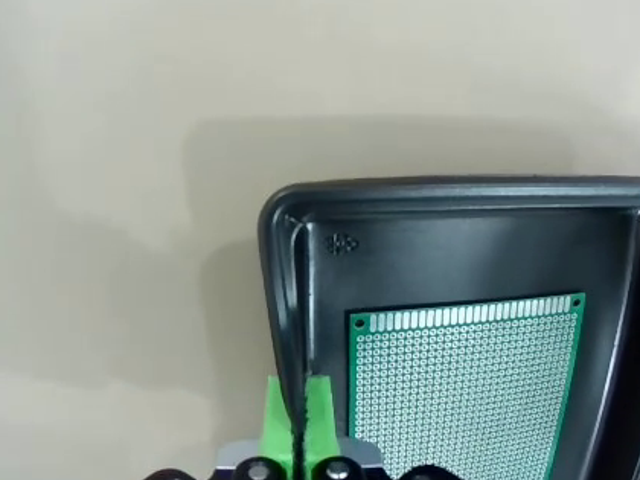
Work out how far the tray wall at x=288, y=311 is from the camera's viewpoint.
12.0 centimetres
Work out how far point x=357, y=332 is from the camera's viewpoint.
15.1 centimetres
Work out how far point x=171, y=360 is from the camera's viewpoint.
16.0 centimetres
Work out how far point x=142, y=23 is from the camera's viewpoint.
13.2 centimetres
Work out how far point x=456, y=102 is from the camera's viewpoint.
14.9 centimetres
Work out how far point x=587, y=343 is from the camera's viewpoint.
16.5 centimetres
